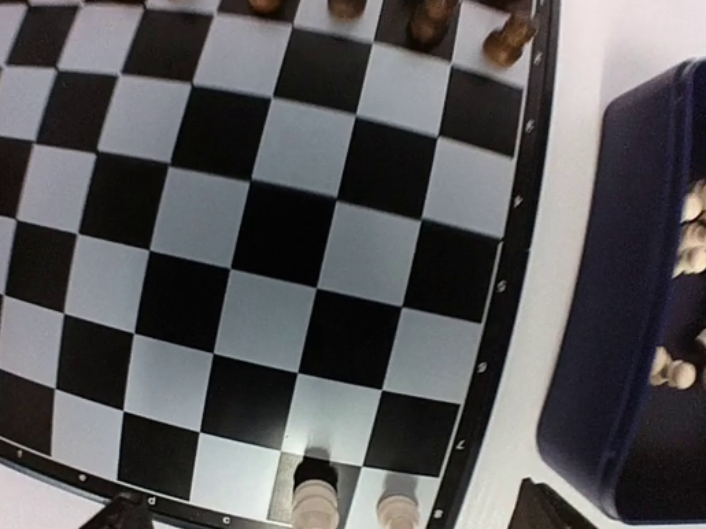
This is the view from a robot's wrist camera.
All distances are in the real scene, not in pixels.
Q1. Checking: how far is the point at column 3, row 298 from the point at column 36, row 280? Tell me briefly.
A1. Around 1.9 cm, point to point.

Q2. In the actual world, the point at column 254, row 256 is how far from the point at column 692, row 388? Tell me briefly.
A2. Approximately 22.6 cm.

Q3. What distance separates the point at column 254, row 256 from the camera? Answer in a sentence.
A3. That's 16.5 cm.

Q4. How far from the camera would you say the point at column 36, row 280 is? Answer in a sentence.
A4. I'd say 15.8 cm.

Q5. Where along the depth axis is the point at column 325, row 295, counting from the camera? Tell me briefly.
A5. 16.7 cm from the camera.

Q6. What's the distance from my viewpoint to the point at column 218, row 422? Tell me briefly.
A6. Maybe 16.4 cm.

Q7. What's farther from the viewpoint: the point at column 692, row 388 or the point at column 3, row 298? Tell me briefly.
A7. The point at column 692, row 388.

Q8. Calculate the distance from the point at column 218, row 422 to the point at column 325, row 295. Tell me briefly.
A8. Roughly 6.3 cm.

